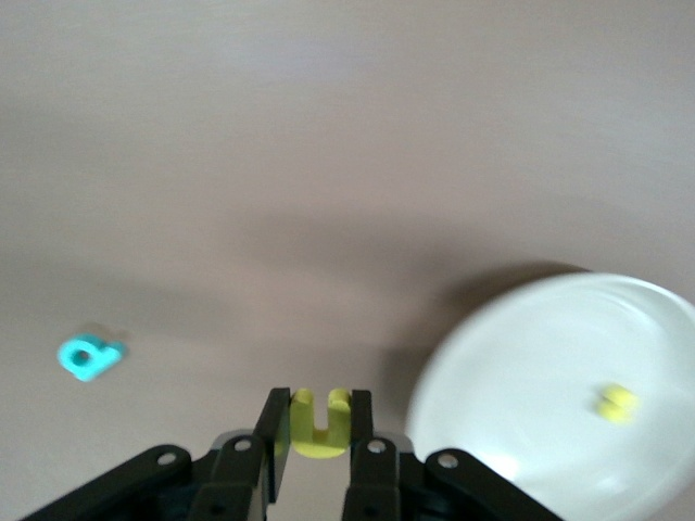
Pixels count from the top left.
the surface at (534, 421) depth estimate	11.0 inches.
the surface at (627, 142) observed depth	9.1 inches.
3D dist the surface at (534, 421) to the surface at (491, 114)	7.9 inches.
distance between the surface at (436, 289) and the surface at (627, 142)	5.3 inches.
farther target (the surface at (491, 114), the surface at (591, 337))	The surface at (591, 337).
